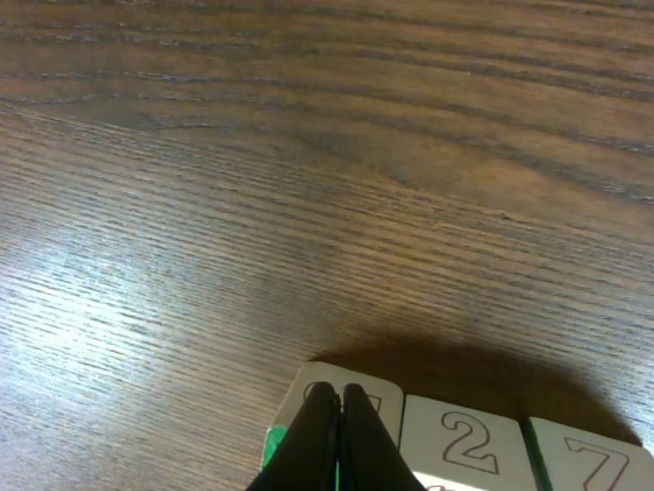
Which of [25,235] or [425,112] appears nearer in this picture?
[425,112]

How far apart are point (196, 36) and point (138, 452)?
13.5 cm

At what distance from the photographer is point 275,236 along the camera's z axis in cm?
12.1

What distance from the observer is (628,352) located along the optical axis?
0.107 m

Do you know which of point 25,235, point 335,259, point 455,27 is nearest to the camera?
point 455,27

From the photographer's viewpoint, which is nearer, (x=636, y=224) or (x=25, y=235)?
(x=636, y=224)

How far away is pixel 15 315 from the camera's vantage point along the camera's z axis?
5.90 inches

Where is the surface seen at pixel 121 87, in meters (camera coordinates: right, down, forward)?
(-0.056, -0.043, 0.121)

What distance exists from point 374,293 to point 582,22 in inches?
3.08

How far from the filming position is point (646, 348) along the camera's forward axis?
0.106m

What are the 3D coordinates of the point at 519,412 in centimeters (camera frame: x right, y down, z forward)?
(5.2, 4.5, 11.8)

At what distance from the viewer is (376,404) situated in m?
0.113

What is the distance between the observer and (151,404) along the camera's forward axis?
0.479ft

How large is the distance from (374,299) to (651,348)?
0.069 m

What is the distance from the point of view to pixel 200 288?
0.428ft

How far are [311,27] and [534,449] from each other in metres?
0.116

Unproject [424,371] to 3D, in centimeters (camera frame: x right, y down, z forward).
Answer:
(2.7, 3.5, 12.1)

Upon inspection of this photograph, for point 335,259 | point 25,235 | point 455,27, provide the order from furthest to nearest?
point 25,235
point 335,259
point 455,27

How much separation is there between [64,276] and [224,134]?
2.85 inches

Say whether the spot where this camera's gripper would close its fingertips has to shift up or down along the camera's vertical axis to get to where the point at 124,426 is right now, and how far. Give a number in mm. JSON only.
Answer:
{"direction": "down", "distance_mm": 27}

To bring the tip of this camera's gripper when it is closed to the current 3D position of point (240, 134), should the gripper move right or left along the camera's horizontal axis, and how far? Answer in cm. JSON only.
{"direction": "left", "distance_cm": 2.4}

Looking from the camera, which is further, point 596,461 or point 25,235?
point 25,235

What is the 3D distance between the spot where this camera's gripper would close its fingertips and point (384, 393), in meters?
0.027

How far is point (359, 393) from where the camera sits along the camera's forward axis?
0.280 feet

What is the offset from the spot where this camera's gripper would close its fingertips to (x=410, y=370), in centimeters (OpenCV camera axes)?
(2.2, 0.0, 2.7)

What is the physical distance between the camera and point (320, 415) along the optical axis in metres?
0.076
